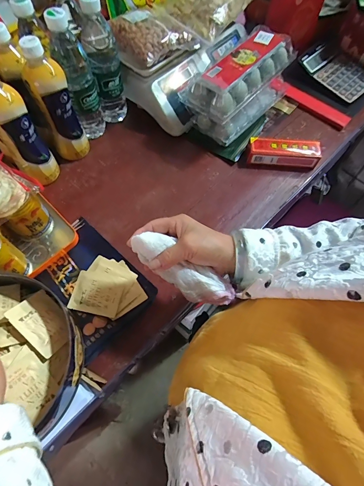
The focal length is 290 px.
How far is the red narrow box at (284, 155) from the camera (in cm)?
55.7
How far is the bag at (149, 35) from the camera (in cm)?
55.1
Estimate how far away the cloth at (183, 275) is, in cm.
35.4
